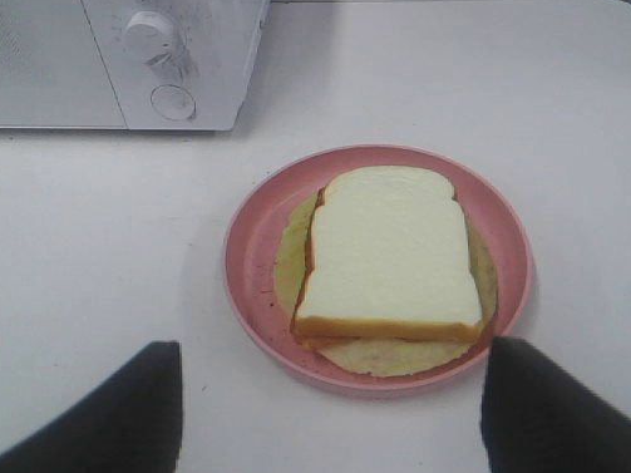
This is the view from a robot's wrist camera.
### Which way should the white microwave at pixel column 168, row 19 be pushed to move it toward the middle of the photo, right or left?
right

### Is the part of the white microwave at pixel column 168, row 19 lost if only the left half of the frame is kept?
no

